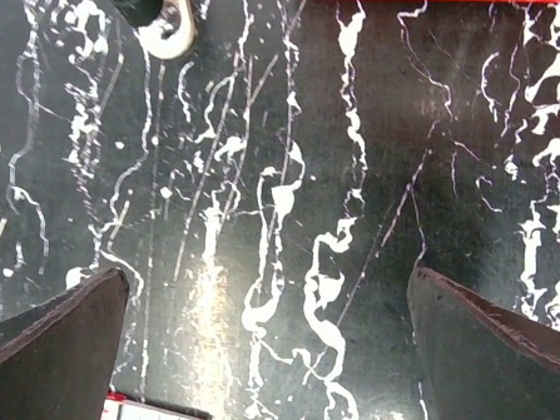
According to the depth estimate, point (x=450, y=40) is 12 in from the camera.
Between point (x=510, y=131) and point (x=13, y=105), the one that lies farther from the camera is point (x=13, y=105).
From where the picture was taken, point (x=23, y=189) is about 14 in away.
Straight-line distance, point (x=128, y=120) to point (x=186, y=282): 5 in.
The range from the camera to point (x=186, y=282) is 13 in.
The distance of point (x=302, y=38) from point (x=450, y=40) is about 4 in.
